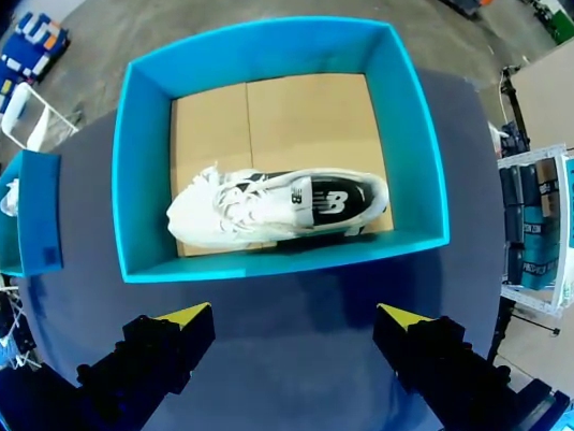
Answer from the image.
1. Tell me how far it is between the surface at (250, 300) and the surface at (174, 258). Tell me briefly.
Best guess: 14.1 cm.
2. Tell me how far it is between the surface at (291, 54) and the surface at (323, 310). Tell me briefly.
Best guess: 40.5 cm.
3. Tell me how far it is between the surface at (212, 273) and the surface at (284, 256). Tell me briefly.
Best guess: 7.8 cm.
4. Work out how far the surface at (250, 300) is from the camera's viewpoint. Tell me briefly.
The camera is 34.1 cm from the surface at (250, 300).
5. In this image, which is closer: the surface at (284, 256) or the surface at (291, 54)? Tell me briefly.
Looks like the surface at (284, 256).
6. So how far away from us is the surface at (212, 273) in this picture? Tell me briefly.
It's 20.4 cm away.
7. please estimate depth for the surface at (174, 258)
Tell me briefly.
About 32.8 cm.
